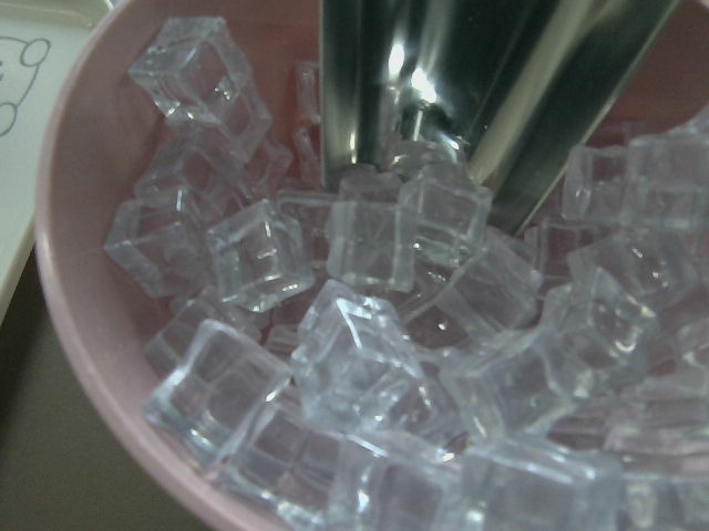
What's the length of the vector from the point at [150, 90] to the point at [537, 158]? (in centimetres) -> Roughly 11.3 cm.
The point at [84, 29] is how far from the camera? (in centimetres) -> 25.7 cm or so.
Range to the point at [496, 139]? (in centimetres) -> Its depth is about 13.8 cm.
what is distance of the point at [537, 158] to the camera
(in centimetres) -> Looks like 13.5 cm.
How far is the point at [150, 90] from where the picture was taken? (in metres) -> Depth: 0.153 m.
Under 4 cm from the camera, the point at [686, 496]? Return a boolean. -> false
